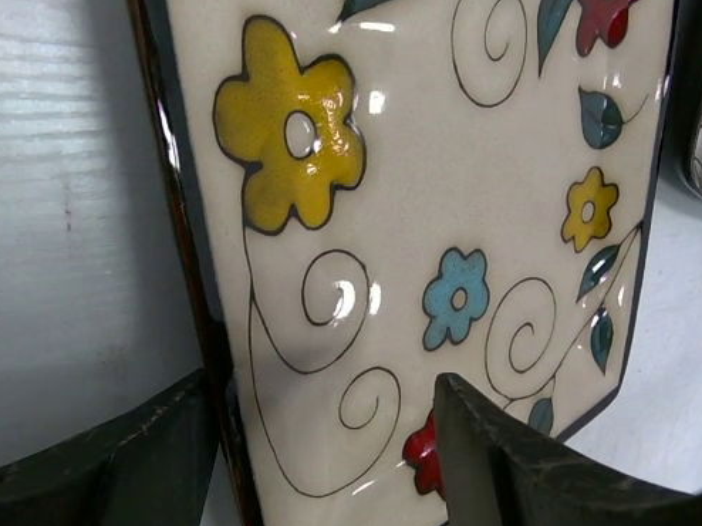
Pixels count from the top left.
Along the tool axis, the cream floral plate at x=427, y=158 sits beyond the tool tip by 0.061 m.
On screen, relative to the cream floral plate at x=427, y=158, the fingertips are lower.
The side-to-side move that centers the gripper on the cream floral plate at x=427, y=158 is 0.029 m to the right.
